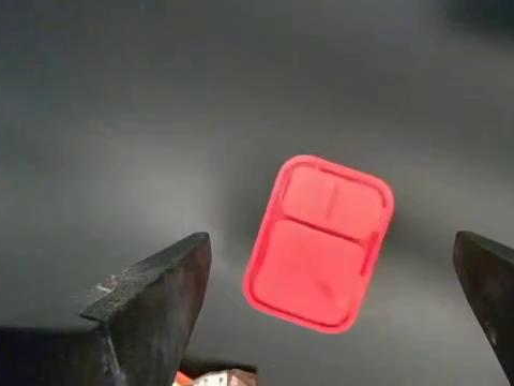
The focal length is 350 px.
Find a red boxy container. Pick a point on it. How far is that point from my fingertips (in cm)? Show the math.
Where the fingertips would meet: at (341, 249), depth ~ 10.9 cm
Red boxy container: at (329, 208), depth ~ 14.7 cm
Forward = object depth - fingertip depth = 14.7 - 10.9 = 3.8 cm
Right of the fingertips ~ -0.2 cm
Down from the fingertips ~ -1.1 cm
Total distance = sqrt(forward**2 + right**2 + down**2) = sqrt(3.8**2 + (-0.2)**2 + (-1.1)**2) = 4.0 cm
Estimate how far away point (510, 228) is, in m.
0.22
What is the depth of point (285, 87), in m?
0.23
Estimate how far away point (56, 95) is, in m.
0.23
